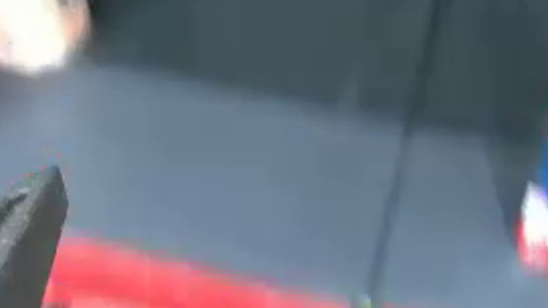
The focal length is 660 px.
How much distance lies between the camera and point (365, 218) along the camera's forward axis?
36.9cm

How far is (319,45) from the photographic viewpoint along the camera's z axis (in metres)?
0.482

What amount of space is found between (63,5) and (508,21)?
0.316 meters

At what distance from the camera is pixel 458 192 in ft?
1.266

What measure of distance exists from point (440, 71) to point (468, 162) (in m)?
0.088

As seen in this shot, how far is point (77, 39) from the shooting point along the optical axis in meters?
0.472

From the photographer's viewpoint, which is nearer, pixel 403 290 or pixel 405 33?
pixel 403 290

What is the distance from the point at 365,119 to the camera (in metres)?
0.429

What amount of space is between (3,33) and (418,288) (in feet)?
0.998

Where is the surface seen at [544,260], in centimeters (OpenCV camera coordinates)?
(14.0, 5.6, 34.6)

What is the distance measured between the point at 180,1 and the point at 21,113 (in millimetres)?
154

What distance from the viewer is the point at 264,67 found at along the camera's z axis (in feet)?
1.515

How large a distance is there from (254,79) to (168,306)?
0.564 ft

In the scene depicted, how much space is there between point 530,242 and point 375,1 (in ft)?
0.805

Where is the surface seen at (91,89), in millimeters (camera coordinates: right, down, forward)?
(-120, -41, 441)

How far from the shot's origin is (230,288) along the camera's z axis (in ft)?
1.107

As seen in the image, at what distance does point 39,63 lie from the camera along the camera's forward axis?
1.498ft

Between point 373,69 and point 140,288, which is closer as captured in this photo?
point 140,288

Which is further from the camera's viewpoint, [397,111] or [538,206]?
[397,111]

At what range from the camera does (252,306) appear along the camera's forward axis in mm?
335

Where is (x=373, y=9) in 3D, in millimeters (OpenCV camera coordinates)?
(73, -107, 514)
